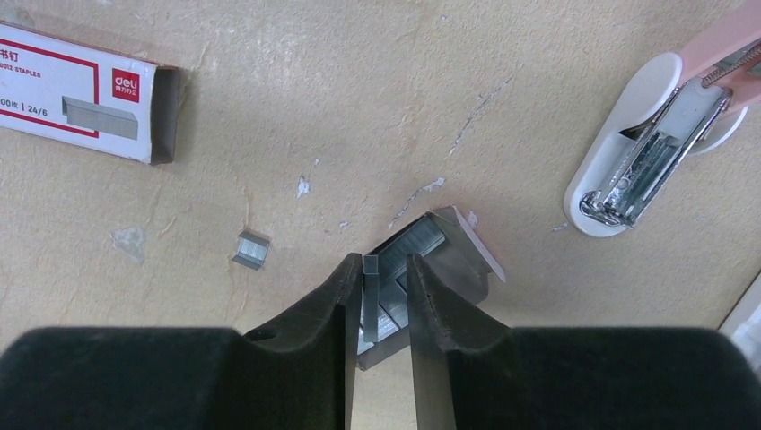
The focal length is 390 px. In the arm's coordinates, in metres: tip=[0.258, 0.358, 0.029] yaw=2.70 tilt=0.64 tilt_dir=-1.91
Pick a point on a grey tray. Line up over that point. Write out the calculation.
Grey tray: at (467, 244)
Going straight down, the gripper lands at: (384, 256)
Offset right in the image ≈ 0.031 m
Offset up in the image ≈ 0.007 m
Image right, in the arm's axes = (cos(yaw), sin(yaw)) = (cos(2.70), sin(2.70)) = (-0.904, 0.427)
Image up, in the arm's axes = (-sin(yaw), cos(yaw)) = (-0.427, -0.904)
Move = offset right × image right + offset up × image up = 0.031 × (-0.904, 0.427) + 0.007 × (-0.427, -0.904) = (-0.031, 0.007) m
Goal = tip + move = (0.258, 0.358) + (-0.031, 0.007) = (0.227, 0.365) m
Distance to move = √((-0.031)² + 0.007²) = 0.032 m
Lined up already (within 0.02 m)? 0.032 ≥ 0.02, so no
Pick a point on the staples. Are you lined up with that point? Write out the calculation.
Staples: at (420, 242)
Going straight down, the gripper lands at: (384, 256)
Offset right in the image ≈ 0.013 m
Offset up in the image ≈ 0.007 m
Image right, in the arm's axes = (cos(yaw), sin(yaw)) = (cos(2.70), sin(2.70)) = (-0.904, 0.427)
Image up, in the arm's axes = (-sin(yaw), cos(yaw)) = (-0.427, -0.904)
Move = offset right × image right + offset up × image up = 0.013 × (-0.904, 0.427) + 0.007 × (-0.427, -0.904) = (-0.015, -0.001) m
Goal = tip + move = (0.258, 0.358) + (-0.015, -0.001) = (0.243, 0.357) m
Distance to move = √((-0.015)² + (-0.001)²) = 0.015 m
Lined up (within 0.02 m)? 0.015 < 0.02, so yes
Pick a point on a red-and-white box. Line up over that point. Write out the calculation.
Red-and-white box: at (81, 90)
Going straight down, the gripper lands at: (384, 256)
Offset right in the image ≈ -0.109 m
Offset up in the image ≈ 0.065 m
Image right, in the arm's axes = (cos(yaw), sin(yaw)) = (cos(2.70), sin(2.70)) = (-0.904, 0.427)
Image up, in the arm's axes = (-sin(yaw), cos(yaw)) = (-0.427, -0.904)
Move = offset right × image right + offset up × image up = -0.109 × (-0.904, 0.427) + 0.065 × (-0.427, -0.904) = (0.071, -0.105) m
Goal = tip + move = (0.258, 0.358) + (0.071, -0.105) = (0.329, 0.253) m
Distance to move = √(0.071² + (-0.105)²) = 0.127 m
Lined up already (within 0.02 m)? 0.127 ≥ 0.02, so no
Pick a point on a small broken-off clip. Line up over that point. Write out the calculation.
Small broken-off clip: at (252, 250)
Going straight down, the gripper lands at: (384, 256)
Offset right in the image ≈ -0.059 m
Offset up in the image ≈ -0.002 m
Image right, in the arm's axes = (cos(yaw), sin(yaw)) = (cos(2.70), sin(2.70)) = (-0.904, 0.427)
Image up, in the arm's axes = (-sin(yaw), cos(yaw)) = (-0.427, -0.904)
Move = offset right × image right + offset up × image up = -0.059 × (-0.904, 0.427) + (-0.002) × (-0.427, -0.904) = (0.054, -0.023) m
Goal = tip + move = (0.258, 0.358) + (0.054, -0.023) = (0.312, 0.335) m
Distance to move = √(0.054² + (-0.023)²) = 0.059 m
Lined up already (within 0.02 m)? 0.059 ≥ 0.02, so no
